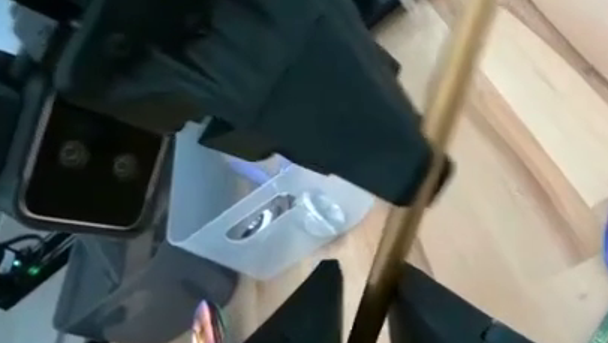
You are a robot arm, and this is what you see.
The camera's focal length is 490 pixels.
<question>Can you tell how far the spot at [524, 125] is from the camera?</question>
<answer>It's roughly 0.312m from the lens.</answer>
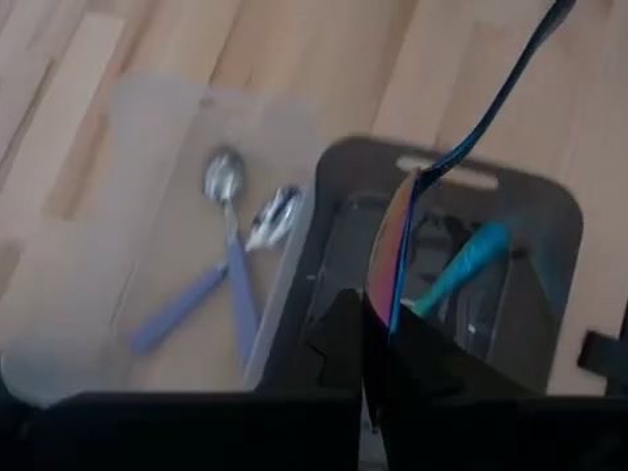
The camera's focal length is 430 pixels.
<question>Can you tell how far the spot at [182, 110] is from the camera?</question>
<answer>It's roughly 0.336m from the lens.</answer>
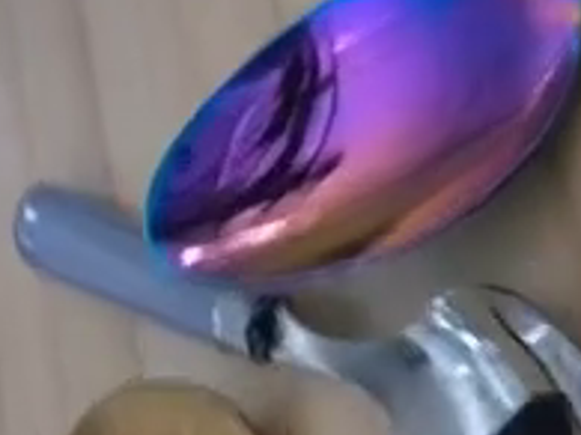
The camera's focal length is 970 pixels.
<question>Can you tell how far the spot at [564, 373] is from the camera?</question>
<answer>It's roughly 0.102m from the lens.</answer>
